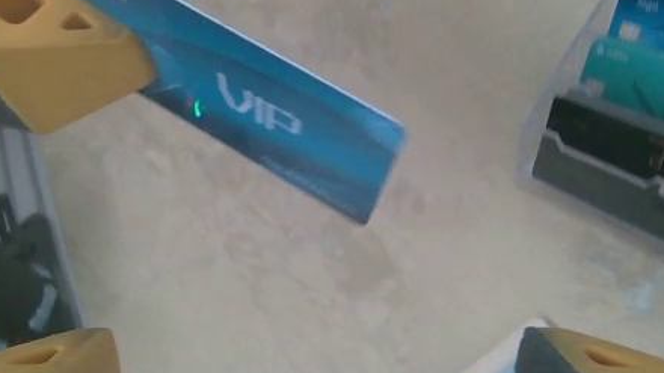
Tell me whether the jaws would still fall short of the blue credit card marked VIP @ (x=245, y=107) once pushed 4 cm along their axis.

Yes.

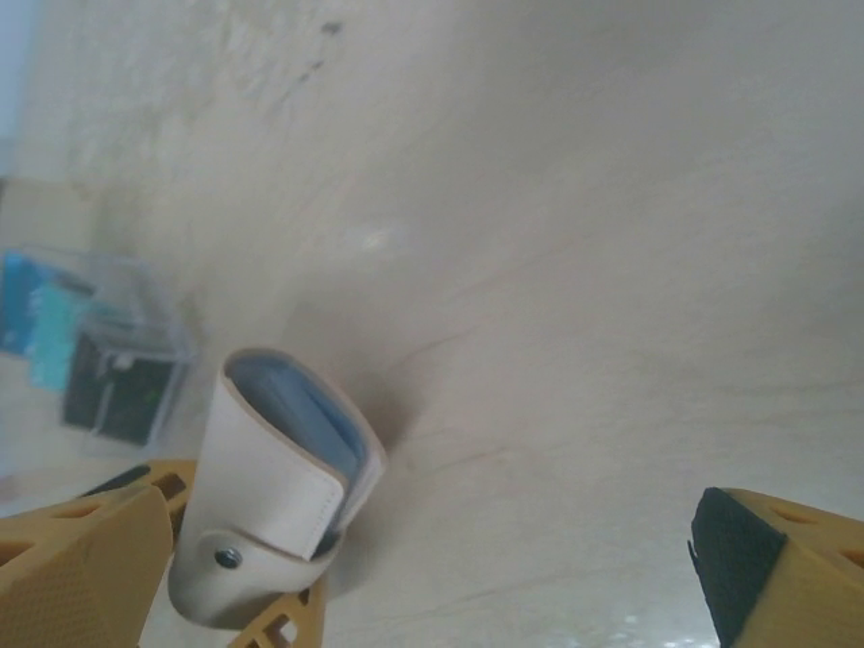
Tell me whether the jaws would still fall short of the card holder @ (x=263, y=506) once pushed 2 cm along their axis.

Yes.

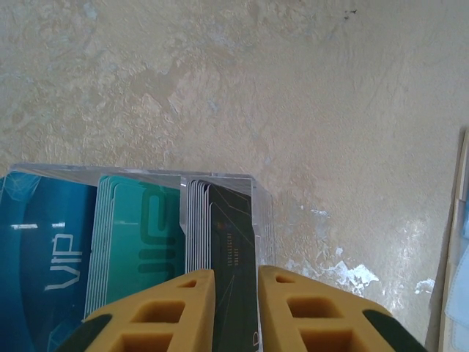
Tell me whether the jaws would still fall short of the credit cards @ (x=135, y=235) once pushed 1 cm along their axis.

Yes.

